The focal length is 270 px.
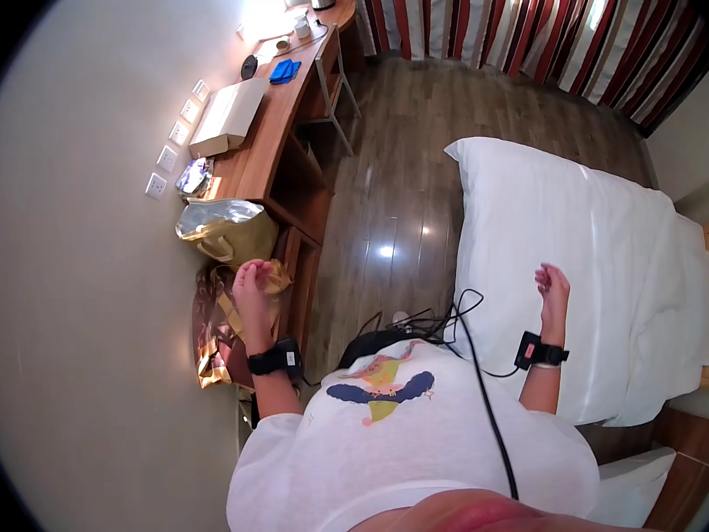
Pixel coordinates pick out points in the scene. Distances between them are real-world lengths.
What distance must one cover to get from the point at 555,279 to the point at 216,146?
3.713 feet

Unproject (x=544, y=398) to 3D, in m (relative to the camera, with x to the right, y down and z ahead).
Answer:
(0.334, 0.235, 0.353)

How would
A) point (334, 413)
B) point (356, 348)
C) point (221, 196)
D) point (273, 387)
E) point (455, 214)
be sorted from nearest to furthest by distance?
point (334, 413)
point (273, 387)
point (356, 348)
point (221, 196)
point (455, 214)

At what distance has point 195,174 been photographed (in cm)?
89.1

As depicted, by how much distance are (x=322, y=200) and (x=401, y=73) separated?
3.902ft

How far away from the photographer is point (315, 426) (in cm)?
25.4

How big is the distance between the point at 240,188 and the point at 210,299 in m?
0.52

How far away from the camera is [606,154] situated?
1273 mm

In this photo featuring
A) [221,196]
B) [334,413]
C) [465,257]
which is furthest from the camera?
[465,257]

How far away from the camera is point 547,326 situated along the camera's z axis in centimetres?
39.5

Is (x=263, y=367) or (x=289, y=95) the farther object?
(x=289, y=95)

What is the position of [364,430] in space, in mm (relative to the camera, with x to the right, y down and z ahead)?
(8, 155, 224)

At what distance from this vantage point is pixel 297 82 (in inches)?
36.77

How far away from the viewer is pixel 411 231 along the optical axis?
1484mm

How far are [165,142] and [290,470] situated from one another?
1080mm

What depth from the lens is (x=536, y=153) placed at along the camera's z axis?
97.7 cm

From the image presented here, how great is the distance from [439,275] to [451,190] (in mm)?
516

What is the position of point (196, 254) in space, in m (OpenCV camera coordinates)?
(-0.713, -0.057, 1.080)

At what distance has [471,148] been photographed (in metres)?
1.05

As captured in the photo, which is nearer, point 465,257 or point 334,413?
point 334,413

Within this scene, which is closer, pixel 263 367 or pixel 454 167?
pixel 263 367

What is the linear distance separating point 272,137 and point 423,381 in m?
0.95

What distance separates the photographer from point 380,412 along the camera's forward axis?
9.72 inches
